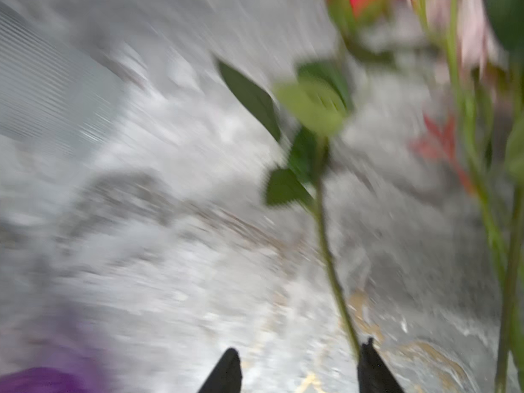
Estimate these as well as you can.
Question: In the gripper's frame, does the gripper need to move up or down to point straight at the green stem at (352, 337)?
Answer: It's down in the gripper's frame.

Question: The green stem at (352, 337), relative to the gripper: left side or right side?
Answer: Easy: right.

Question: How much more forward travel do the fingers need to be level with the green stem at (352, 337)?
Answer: 2.2 in from the fingertips.

